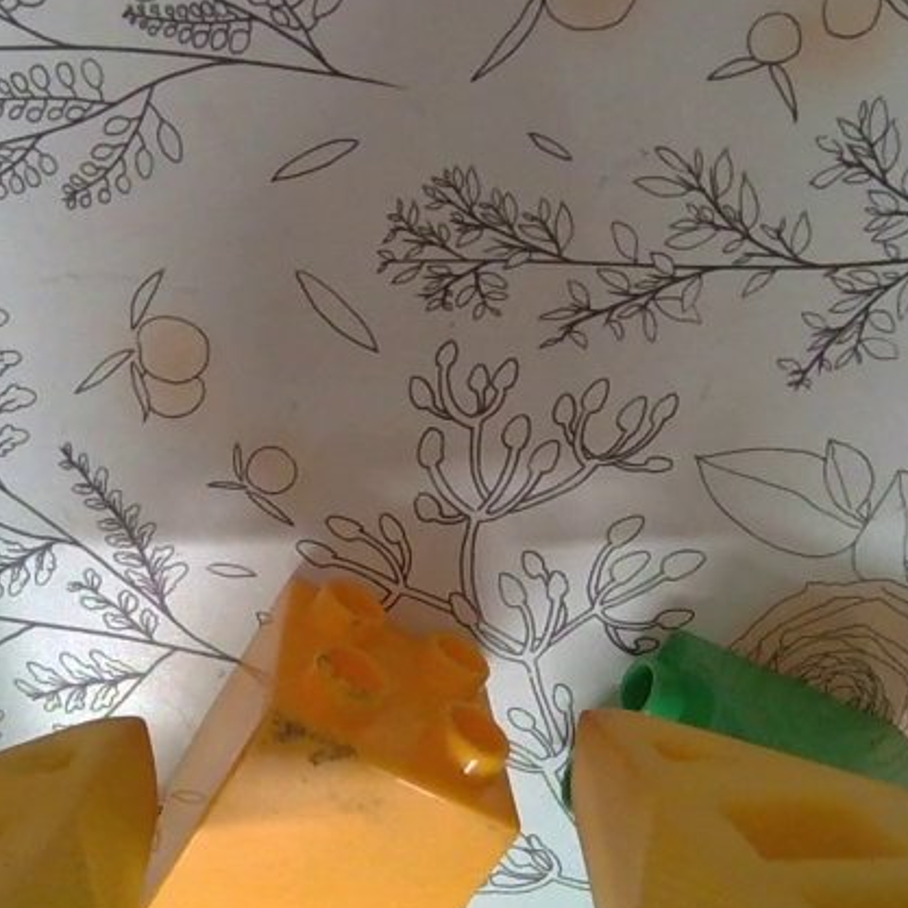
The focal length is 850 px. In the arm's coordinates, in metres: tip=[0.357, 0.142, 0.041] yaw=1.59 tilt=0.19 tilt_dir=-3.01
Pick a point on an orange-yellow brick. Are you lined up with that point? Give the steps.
Orange-yellow brick: pixel (340, 813)
Going straight down, the gripper lands at: (365, 754)
Offset right in the picture ≈ -0.003 m
Offset up in the picture ≈ -0.003 m
Picture right, in the arm's axes = (cos(yaw), sin(yaw)) = (cos(1.59), sin(1.59)) = (-0.019, 1.000)
Picture up, in the arm's axes = (-sin(yaw), cos(yaw)) = (-1.000, -0.019)
Move = offset right × picture right + offset up × picture up = -0.003 × (-0.019, 1.000) + (-0.003) × (-1.000, -0.019) = (0.003, -0.003) m
Target = tip + move = (0.357, 0.142) + (0.003, -0.003) = (0.360, 0.139) m
Length of the move = √(0.003² + (-0.003)²) = 0.004 m
Lined up (within 0.02 m)? 0.004 < 0.02, so yes
